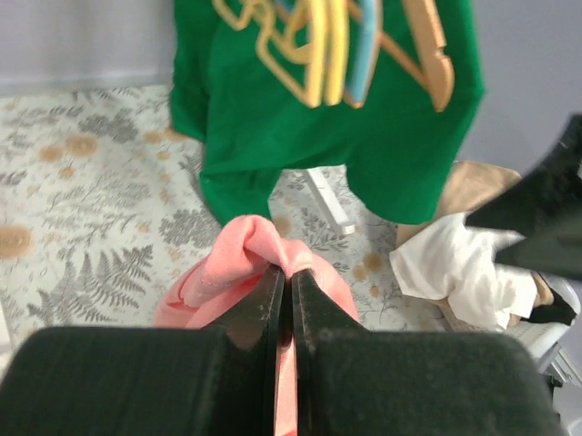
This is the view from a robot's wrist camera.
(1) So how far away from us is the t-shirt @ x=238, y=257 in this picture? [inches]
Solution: 5.1 inches.
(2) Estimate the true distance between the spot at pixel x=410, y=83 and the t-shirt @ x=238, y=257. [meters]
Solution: 0.310 meters.
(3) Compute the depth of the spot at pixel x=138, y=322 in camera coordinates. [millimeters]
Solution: 441 millimeters.
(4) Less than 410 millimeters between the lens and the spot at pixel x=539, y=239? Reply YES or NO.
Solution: YES.
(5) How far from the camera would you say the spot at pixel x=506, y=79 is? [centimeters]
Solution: 66.0 centimeters.
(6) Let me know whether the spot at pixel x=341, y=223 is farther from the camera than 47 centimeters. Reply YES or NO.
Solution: YES.
